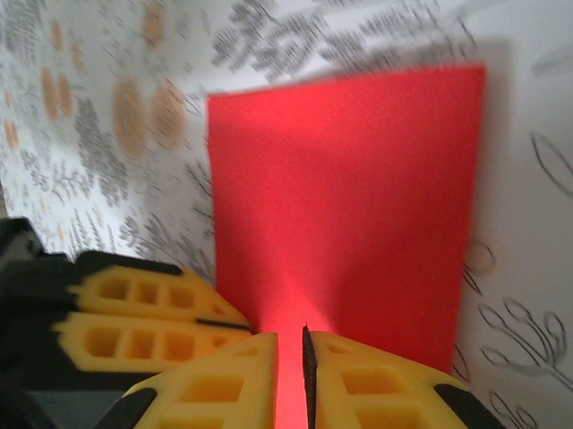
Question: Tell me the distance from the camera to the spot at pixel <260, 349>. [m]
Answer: 0.079 m

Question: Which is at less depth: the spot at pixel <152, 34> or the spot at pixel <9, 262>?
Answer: the spot at pixel <9, 262>

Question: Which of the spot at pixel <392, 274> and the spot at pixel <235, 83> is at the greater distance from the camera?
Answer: the spot at pixel <235, 83>

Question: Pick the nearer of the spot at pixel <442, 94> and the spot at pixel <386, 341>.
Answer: the spot at pixel <442, 94>

